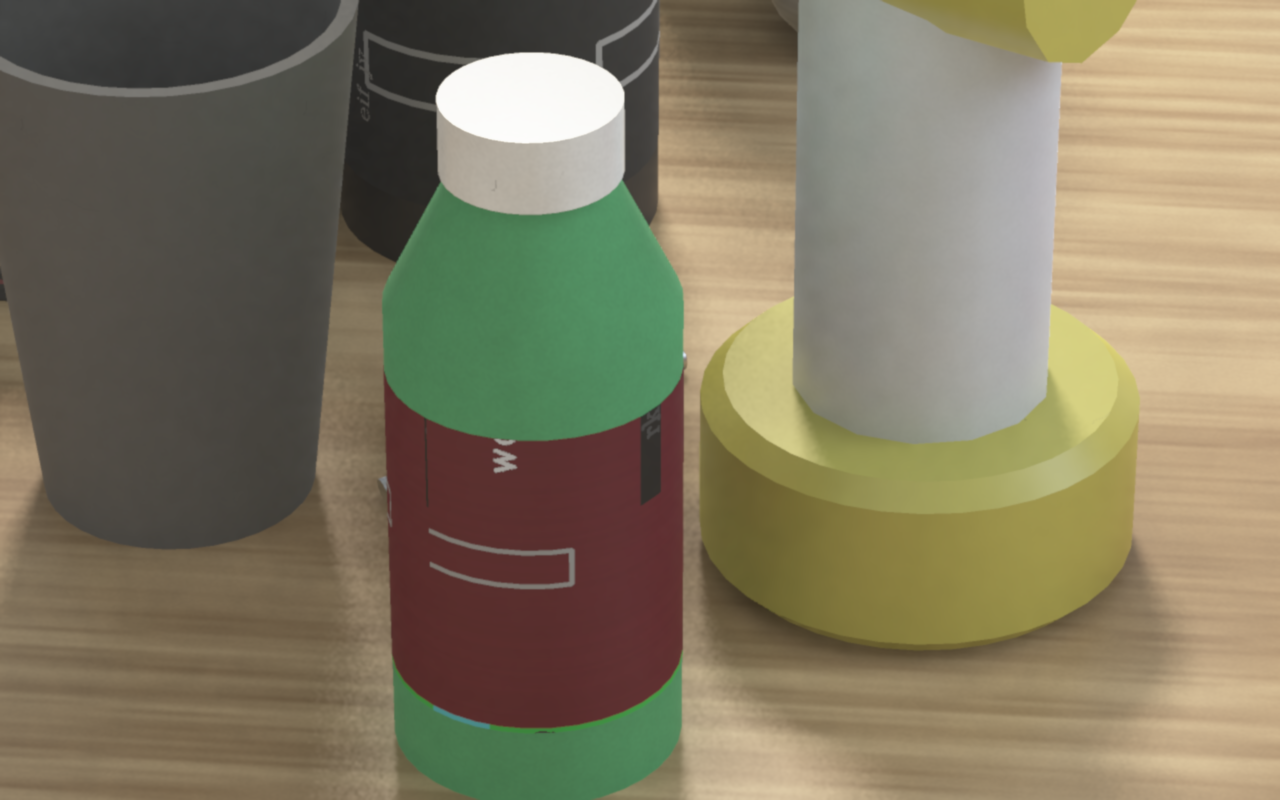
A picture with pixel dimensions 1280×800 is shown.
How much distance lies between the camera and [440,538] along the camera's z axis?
888mm

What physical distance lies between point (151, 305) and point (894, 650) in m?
0.14

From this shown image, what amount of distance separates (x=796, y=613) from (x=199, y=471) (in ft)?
0.36

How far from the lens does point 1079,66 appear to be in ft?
3.71

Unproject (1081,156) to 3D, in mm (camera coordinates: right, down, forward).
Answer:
(89, -49, 1099)

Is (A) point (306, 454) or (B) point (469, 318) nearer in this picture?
(B) point (469, 318)

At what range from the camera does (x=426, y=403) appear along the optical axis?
2.873 ft

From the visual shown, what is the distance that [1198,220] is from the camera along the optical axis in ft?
3.53

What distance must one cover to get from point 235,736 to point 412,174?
0.527 feet

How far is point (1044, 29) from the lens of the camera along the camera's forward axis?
0.89 meters

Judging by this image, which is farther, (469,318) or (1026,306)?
(1026,306)

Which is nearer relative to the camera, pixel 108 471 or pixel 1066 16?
pixel 1066 16

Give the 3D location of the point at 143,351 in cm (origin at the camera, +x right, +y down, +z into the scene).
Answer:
(-8.7, -0.8, 94.9)

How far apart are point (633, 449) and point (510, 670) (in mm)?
45

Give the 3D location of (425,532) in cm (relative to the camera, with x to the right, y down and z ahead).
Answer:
(-3.5, 2.2, 89.0)

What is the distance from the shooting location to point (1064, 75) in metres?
1.13

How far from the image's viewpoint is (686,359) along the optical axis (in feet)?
3.36

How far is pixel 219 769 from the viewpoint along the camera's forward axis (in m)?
0.92

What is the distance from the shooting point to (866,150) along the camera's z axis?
2.997 ft

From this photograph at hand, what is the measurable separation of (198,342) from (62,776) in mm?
83

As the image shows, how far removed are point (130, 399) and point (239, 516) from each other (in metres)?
0.03
